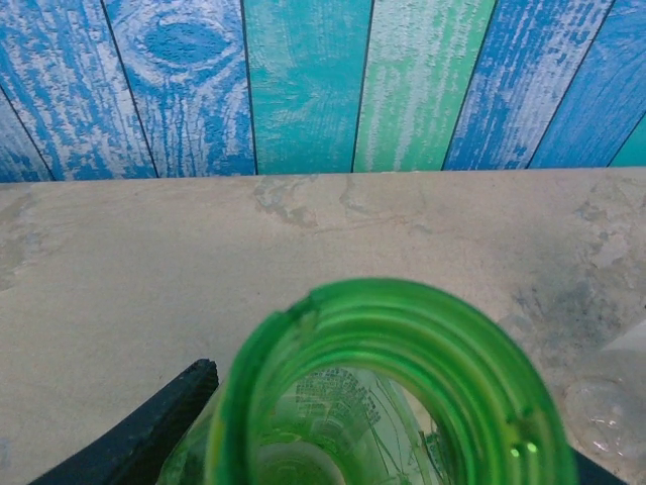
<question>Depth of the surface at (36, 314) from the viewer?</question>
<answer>Depth: 10.5 in.</answer>
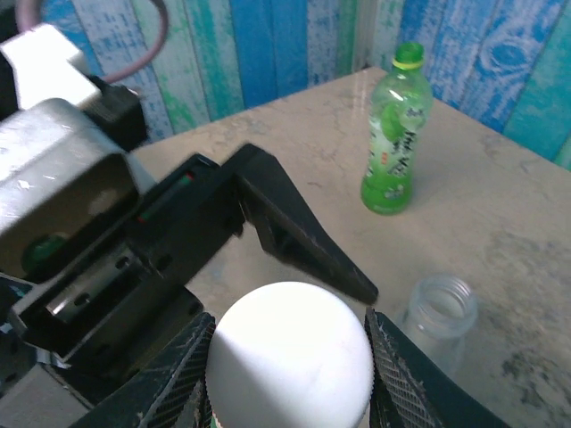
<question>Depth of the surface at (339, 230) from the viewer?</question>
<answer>Depth: 18.6 in.</answer>
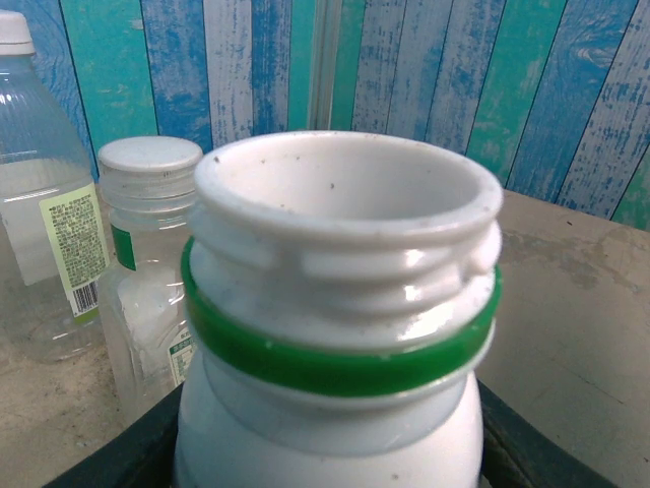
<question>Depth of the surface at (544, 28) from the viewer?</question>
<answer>Depth: 22.2 in.</answer>
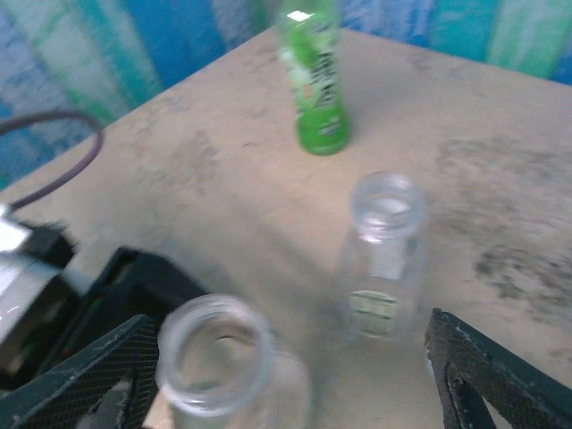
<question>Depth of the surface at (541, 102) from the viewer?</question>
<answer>Depth: 17.7 in.</answer>
